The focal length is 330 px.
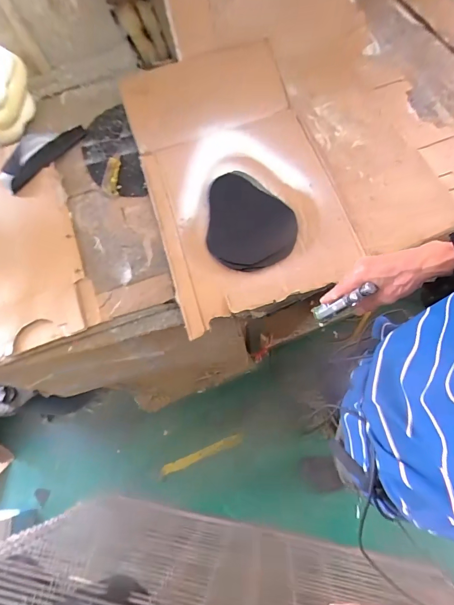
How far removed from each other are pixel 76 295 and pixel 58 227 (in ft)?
0.682

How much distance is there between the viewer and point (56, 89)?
1.105 metres

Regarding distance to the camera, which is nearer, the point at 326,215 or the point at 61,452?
the point at 326,215

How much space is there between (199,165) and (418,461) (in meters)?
0.904

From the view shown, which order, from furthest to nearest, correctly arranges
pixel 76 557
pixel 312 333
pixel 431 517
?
pixel 312 333, pixel 76 557, pixel 431 517

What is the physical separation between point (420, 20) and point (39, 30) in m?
1.252

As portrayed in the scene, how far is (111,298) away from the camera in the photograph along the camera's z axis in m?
0.841

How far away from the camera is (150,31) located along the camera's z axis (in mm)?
1091

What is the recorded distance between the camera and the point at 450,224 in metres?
0.843

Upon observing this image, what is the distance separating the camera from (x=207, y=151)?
98.1 centimetres

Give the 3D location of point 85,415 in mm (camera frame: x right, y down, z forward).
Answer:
(-646, 516, 1519)

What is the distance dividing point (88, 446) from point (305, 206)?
1.381 meters

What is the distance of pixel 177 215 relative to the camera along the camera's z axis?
895mm

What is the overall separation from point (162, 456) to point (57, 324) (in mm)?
894

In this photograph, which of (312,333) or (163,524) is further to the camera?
(312,333)

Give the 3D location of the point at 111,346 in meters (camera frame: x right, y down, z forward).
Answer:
(-0.294, 0.111, 0.848)

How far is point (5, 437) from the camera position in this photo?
1.473m

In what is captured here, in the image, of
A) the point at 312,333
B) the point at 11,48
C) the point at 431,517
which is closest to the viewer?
the point at 431,517

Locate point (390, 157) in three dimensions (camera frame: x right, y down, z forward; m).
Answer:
(0.441, -0.392, 0.896)

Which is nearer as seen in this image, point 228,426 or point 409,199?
point 409,199

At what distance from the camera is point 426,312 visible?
45.8 cm

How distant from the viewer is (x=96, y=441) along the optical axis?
1512 millimetres

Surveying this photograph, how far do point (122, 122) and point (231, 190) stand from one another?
0.428m
